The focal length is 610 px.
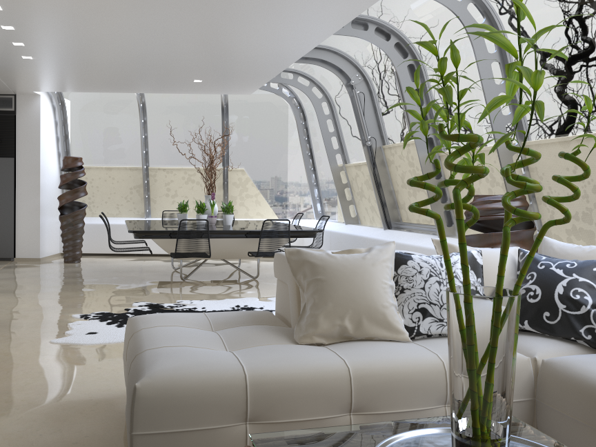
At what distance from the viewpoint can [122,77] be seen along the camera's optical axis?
8.84 metres

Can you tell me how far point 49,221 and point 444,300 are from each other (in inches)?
372

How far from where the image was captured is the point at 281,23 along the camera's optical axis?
598 centimetres

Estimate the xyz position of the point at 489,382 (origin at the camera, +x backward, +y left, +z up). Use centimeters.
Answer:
(-167, -51, -43)

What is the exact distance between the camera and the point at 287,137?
38.6 ft

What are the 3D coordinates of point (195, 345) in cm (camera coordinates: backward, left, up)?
(-294, 49, -59)

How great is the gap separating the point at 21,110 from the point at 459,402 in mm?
10496

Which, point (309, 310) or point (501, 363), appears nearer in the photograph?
point (501, 363)

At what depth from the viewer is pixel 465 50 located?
6306 millimetres

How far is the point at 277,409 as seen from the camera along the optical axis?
2.56m

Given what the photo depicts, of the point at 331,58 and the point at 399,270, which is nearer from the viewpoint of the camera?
the point at 399,270

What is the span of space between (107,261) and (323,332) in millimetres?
8527

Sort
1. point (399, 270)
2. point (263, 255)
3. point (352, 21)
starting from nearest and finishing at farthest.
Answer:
1. point (399, 270)
2. point (352, 21)
3. point (263, 255)

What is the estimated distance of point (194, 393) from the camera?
246 cm

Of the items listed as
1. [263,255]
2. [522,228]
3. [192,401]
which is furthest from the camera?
[263,255]

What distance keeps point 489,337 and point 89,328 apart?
445 cm

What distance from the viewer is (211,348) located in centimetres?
295

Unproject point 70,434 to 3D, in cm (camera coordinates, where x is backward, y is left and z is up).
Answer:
(-304, 113, -105)

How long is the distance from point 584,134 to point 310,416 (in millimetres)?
1583

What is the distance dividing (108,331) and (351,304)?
297cm

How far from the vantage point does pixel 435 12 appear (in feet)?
20.6

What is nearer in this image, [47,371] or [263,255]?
[47,371]

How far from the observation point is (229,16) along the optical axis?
578 cm
